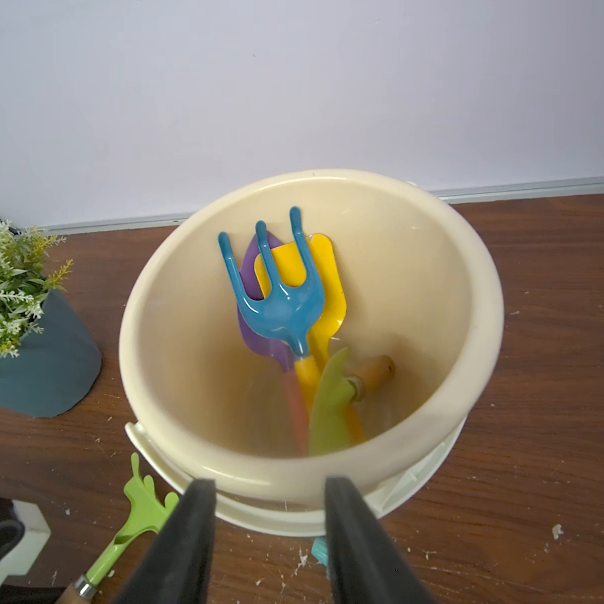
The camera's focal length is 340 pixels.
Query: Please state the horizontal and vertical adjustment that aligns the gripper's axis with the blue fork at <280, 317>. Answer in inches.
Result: Right 0.8 inches / down 1.6 inches.
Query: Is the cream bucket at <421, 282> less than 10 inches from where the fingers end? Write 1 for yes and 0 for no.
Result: 1
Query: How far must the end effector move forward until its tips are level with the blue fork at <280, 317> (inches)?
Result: Around 6.7 inches.
